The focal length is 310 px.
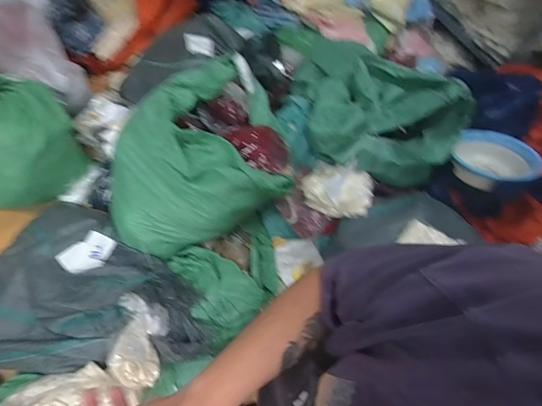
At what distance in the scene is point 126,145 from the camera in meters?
1.200

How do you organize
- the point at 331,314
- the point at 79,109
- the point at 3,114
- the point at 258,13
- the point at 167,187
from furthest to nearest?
1. the point at 258,13
2. the point at 79,109
3. the point at 3,114
4. the point at 167,187
5. the point at 331,314

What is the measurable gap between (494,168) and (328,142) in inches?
42.31

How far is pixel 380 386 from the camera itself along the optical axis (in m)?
0.245

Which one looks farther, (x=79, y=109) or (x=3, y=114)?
(x=79, y=109)

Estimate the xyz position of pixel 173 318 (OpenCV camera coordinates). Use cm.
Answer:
(-36.8, 43.7, 118.0)

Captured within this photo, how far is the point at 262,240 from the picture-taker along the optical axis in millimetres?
1390

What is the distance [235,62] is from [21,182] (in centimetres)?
106.4

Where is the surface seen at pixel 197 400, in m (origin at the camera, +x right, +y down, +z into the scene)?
(-0.081, 0.217, 0.343)

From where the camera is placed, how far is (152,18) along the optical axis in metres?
1.853

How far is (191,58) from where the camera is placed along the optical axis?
1453 mm

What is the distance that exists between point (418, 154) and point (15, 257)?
1686 millimetres

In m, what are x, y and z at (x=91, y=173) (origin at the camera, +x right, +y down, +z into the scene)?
(-0.967, -0.160, 1.681)

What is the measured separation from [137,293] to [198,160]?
0.544 metres

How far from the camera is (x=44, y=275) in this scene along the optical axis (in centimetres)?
120.8

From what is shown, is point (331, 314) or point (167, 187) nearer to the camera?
point (331, 314)

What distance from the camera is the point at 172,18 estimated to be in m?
1.868

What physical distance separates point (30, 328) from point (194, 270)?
651 millimetres

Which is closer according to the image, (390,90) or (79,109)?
(390,90)

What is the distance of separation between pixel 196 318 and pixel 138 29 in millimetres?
1764

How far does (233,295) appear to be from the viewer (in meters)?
1.238

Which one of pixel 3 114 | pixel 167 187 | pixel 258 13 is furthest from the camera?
pixel 258 13

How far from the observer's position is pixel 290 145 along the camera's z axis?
140.3cm
